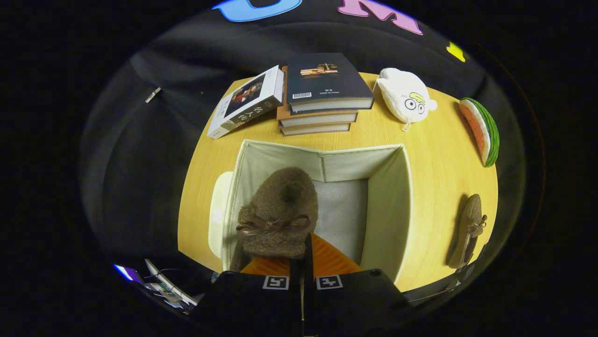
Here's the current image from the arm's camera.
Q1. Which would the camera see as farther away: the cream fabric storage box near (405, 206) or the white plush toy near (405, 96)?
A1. the white plush toy

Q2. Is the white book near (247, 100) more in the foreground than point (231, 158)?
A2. yes

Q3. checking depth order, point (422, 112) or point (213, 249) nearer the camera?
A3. point (422, 112)

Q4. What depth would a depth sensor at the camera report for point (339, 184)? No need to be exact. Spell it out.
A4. thirty-one centimetres

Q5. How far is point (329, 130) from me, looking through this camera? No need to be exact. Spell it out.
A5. thirty-five centimetres

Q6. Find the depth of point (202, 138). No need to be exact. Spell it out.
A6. forty-five centimetres

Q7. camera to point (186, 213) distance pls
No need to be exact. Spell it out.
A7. thirty-eight centimetres

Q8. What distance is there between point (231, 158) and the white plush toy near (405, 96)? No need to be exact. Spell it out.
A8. forty-nine centimetres

